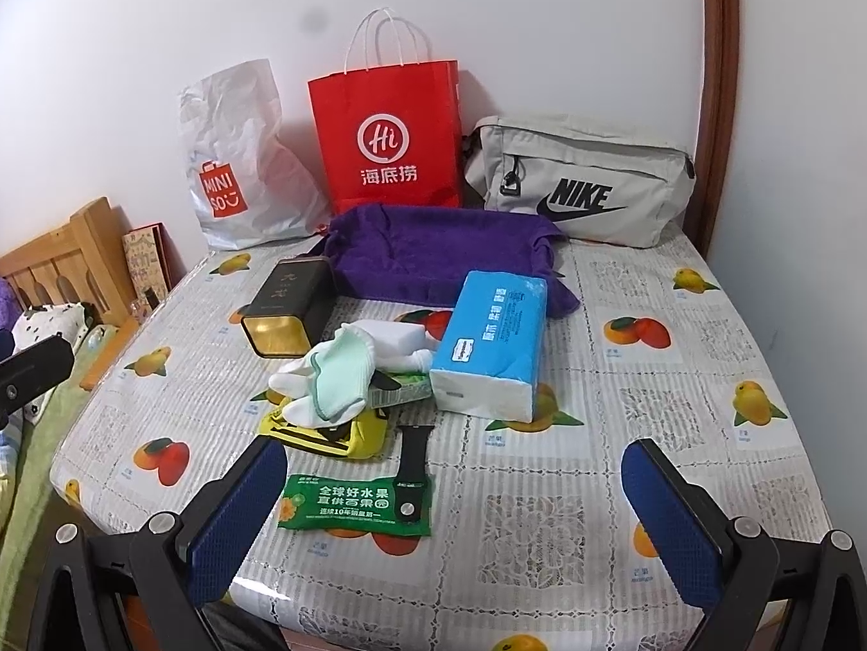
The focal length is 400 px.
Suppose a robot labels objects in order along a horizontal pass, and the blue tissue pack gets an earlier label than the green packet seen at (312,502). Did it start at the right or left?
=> Right
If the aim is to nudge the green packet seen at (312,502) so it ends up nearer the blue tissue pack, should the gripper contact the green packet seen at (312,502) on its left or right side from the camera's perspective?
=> Left
